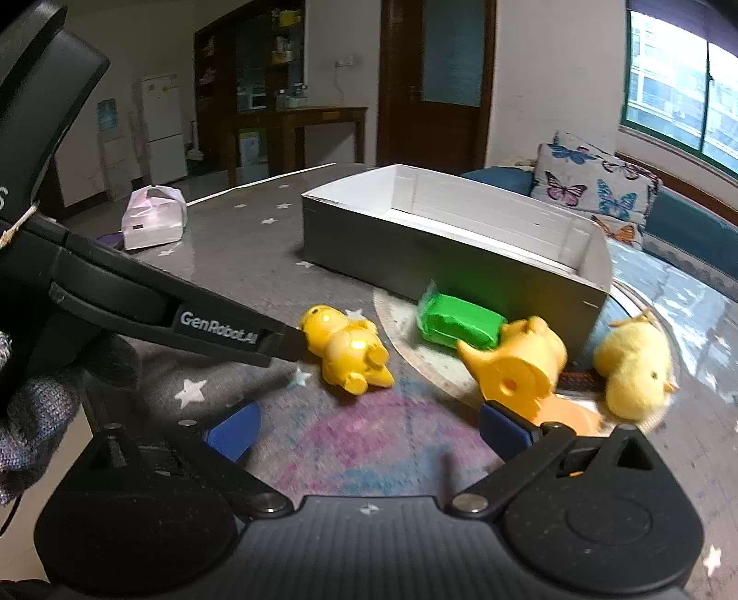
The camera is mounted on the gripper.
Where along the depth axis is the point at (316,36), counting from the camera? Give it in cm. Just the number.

207.5

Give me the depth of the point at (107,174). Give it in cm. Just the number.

296.4

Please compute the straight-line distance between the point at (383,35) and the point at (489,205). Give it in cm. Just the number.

231.2

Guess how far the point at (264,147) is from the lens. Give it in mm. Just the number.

3522

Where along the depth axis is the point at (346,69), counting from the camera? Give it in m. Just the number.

2.114

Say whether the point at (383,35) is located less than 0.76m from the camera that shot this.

No

